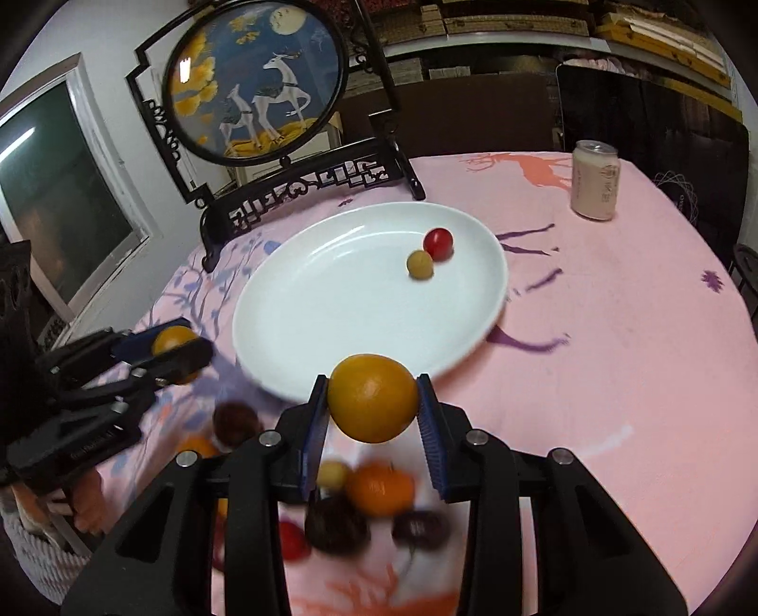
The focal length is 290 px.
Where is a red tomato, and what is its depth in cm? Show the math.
Location: (438, 242)
Endpoints: (429, 232), (450, 256)
Size in the image = √((450 − 429)² + (256 − 232)²) = 32 px
Physical size ≈ 3.1 cm
Distance from the camera = focal length × physical size / size in the image = 290 × 3.1 / 32 = 28.1 cm
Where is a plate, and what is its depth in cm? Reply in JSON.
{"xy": [335, 294], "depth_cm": 29.1}
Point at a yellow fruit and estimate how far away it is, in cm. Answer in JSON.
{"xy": [372, 394], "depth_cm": 10.0}
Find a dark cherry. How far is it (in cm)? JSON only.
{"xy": [425, 531], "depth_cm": 11.5}
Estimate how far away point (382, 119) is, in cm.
38.4
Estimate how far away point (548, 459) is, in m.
0.062
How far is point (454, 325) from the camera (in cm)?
22.2
